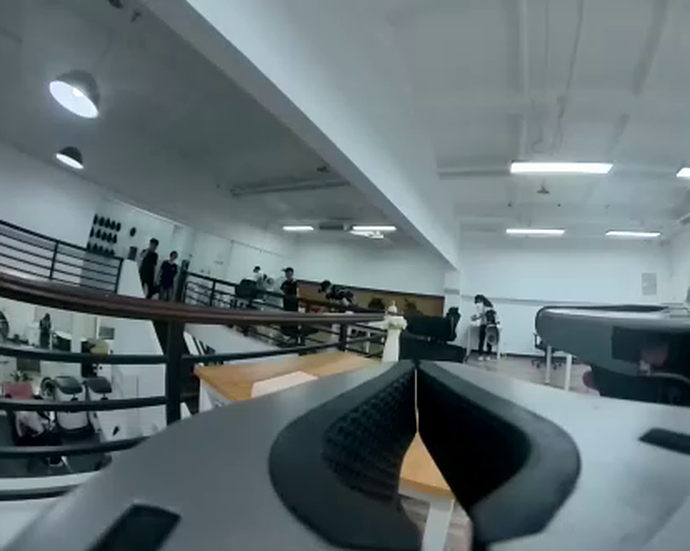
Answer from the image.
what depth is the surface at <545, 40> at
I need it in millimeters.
The surface at <545, 40> sits about 1288 millimeters away.
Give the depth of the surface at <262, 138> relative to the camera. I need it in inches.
It's about 157.3 inches away.
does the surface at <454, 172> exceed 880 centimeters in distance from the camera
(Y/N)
N
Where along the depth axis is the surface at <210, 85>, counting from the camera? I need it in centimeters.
The camera is 287.3 centimeters from the surface at <210, 85>.
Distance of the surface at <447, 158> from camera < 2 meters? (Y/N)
N
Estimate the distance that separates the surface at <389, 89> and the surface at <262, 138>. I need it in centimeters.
Best guess: 261.8 centimeters.
